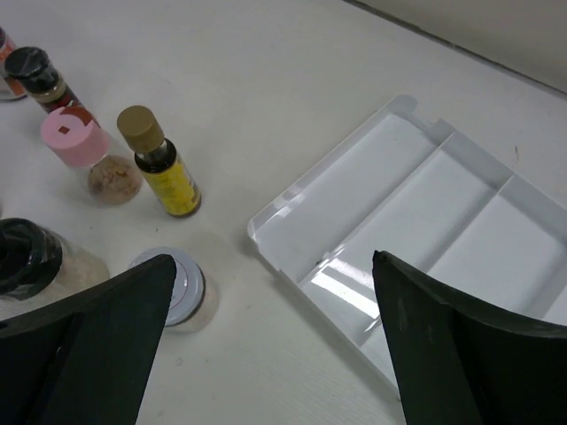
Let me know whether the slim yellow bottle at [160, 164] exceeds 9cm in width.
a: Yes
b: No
b
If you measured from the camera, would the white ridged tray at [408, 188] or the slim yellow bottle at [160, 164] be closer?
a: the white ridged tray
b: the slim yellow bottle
b
